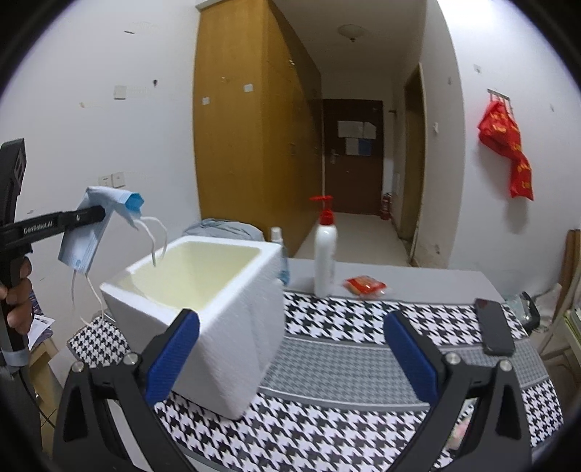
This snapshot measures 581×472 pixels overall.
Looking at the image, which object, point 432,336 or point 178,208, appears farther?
point 178,208

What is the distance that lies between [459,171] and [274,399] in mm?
1461

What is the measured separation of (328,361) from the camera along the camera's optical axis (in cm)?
29.5

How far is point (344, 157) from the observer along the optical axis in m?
3.51

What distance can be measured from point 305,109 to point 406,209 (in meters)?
1.75

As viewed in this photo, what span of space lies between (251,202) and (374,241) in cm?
175.0

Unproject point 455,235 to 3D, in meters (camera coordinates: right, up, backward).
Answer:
(1.019, 0.073, -1.104)

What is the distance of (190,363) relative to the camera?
0.16 m

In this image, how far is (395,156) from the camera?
2.99 metres

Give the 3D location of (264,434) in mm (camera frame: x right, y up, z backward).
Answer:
(-31, -217, -188)

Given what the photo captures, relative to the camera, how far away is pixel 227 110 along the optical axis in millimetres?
1301

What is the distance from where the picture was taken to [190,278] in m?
0.33

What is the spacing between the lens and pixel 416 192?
7.750ft

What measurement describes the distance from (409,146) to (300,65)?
5.267 feet

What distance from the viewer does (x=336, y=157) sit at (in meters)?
3.56

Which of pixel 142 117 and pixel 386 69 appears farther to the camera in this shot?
pixel 386 69

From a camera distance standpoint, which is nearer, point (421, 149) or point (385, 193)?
point (421, 149)

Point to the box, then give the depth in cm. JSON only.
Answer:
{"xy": [232, 327], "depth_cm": 18.2}
